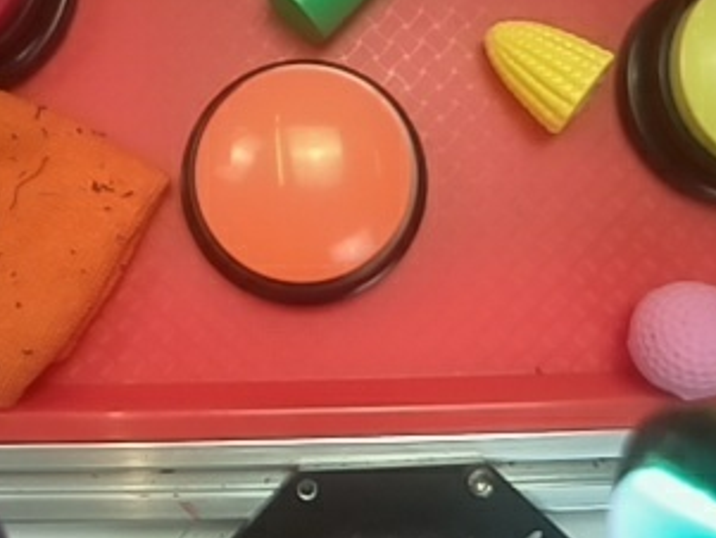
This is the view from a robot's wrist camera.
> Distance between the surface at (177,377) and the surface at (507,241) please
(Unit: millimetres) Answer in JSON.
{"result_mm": 130}
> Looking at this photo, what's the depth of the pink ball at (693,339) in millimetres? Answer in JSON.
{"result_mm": 270}
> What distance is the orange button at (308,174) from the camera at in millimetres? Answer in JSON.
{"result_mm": 252}
